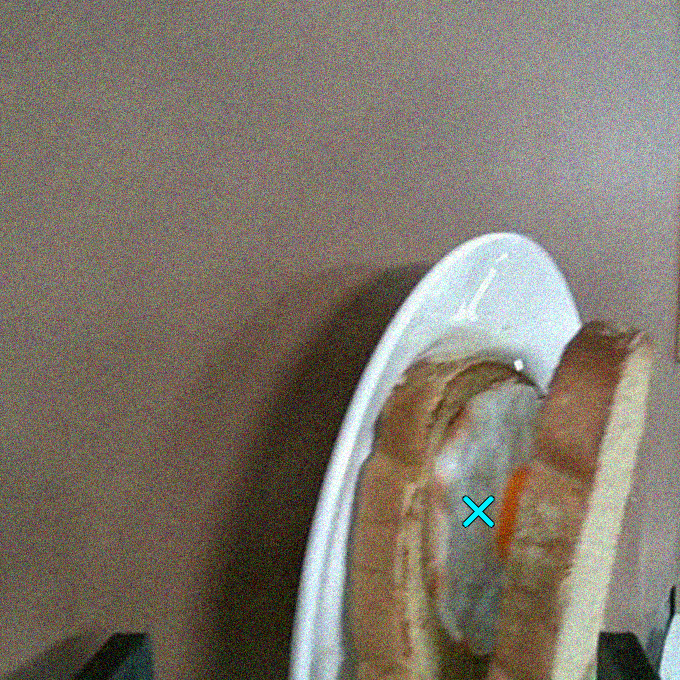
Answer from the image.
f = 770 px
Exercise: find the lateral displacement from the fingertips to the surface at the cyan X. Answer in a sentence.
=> The left/right displacement of the surface at the cyan X relative to the tool tip is 3 cm right.
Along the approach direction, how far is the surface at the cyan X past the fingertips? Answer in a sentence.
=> Along the tool axis, the surface at the cyan X sits beyond the tool tip by 7 cm.
